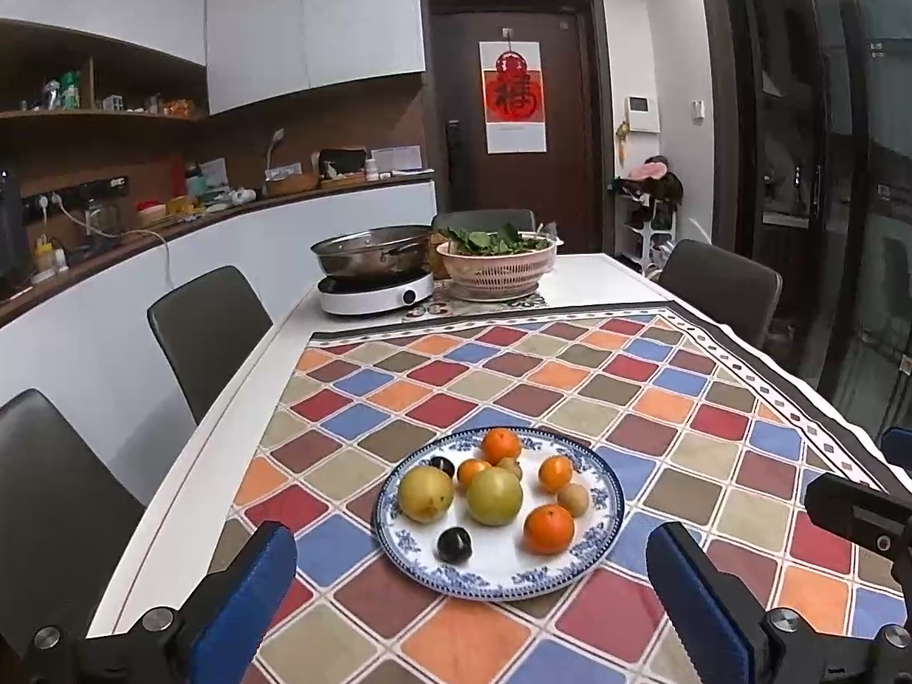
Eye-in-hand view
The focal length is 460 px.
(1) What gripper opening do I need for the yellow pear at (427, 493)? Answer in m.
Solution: Approx. 0.045 metres
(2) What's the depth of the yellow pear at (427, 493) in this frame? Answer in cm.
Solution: Approx. 36.5 centimetres
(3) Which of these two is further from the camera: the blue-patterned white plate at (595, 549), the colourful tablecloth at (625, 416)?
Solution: The colourful tablecloth
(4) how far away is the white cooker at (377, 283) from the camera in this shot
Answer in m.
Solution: Approx. 0.862 metres
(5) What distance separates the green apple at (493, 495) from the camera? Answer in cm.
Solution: Approx. 36.3 centimetres
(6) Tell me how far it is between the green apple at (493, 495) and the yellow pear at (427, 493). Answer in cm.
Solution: Approx. 5.4 centimetres
